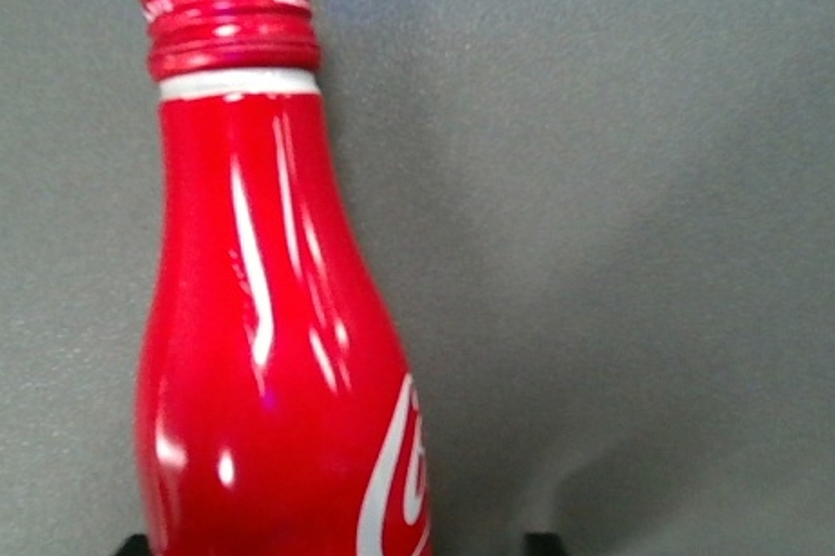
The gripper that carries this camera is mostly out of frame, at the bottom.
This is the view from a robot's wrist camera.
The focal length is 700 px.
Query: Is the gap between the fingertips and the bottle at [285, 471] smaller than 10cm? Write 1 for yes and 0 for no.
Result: 1
